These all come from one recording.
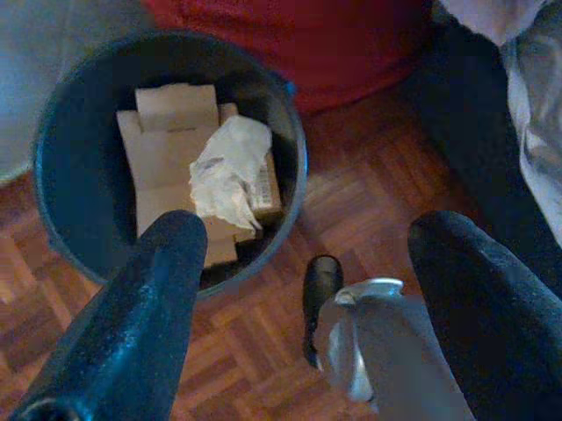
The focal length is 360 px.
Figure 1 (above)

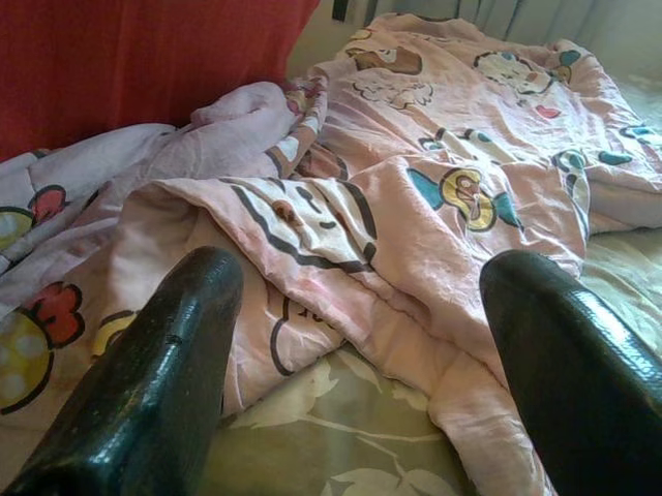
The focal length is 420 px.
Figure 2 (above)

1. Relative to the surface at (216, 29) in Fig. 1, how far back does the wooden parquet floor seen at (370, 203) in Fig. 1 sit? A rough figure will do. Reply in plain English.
About 262 mm further away.
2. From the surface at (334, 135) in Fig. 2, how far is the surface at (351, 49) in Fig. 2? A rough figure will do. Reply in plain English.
I'd say 469 mm.
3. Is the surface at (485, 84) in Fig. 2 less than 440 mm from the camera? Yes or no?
no
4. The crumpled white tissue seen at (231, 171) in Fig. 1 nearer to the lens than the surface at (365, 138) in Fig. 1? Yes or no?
yes
